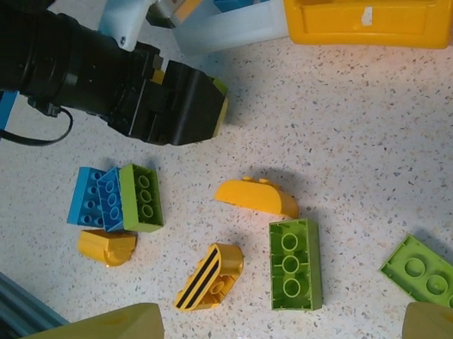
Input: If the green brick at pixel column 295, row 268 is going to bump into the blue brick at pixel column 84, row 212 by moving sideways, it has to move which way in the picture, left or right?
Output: Left
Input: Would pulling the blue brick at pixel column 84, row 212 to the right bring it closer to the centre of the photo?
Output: Yes
